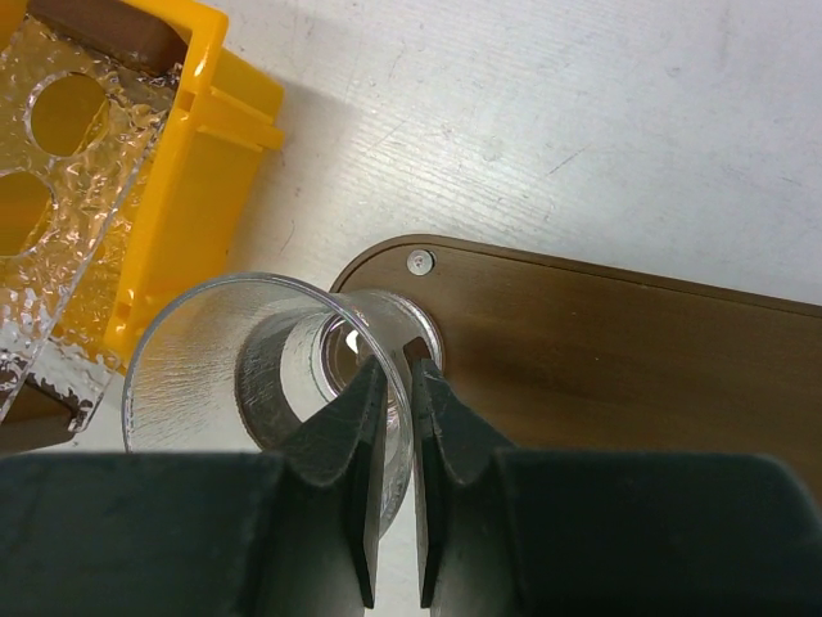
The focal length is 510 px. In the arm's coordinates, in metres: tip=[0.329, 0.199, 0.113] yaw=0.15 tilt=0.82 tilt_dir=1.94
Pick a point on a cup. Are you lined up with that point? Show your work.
Cup: pixel (207, 373)
Spot straight below the gripper: (442, 335)
Offset right in the picture ≈ -0.064 m
Offset up in the picture ≈ -0.004 m
Picture right, in the arm's axes = (cos(yaw), sin(yaw)) = (cos(0.15), sin(0.15)) = (0.989, 0.149)
Picture up, in the arm's axes = (-sin(yaw), cos(yaw)) = (-0.149, 0.989)
Move = offset right × picture right + offset up × picture up = -0.064 × (0.989, 0.149) + (-0.004) × (-0.149, 0.989) = (-0.063, -0.013) m
Goal = tip + move = (0.329, 0.199) + (-0.063, -0.013) = (0.266, 0.186) m
Distance to move = √((-0.063)² + (-0.013)²) = 0.064 m
Lined up (within 0.02 m)? 0.064 ≥ 0.02, so no
